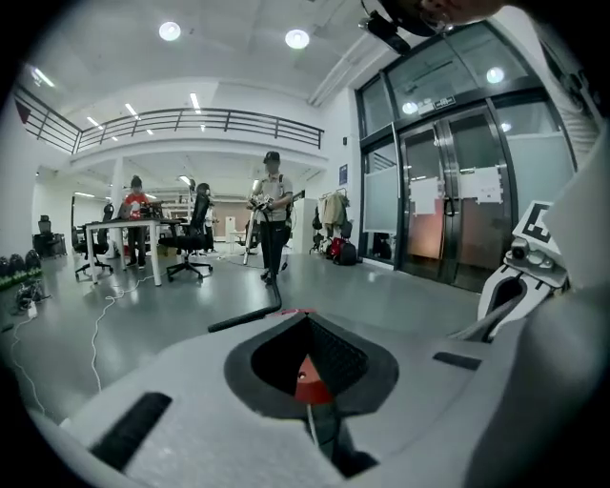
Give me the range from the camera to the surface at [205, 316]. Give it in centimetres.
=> 90.0
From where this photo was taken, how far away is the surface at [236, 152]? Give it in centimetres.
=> 288.0
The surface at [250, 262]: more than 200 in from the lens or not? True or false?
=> false
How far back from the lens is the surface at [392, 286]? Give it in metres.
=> 1.635
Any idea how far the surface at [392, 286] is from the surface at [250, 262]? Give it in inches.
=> 97.0
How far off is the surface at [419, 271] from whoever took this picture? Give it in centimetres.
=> 193.7
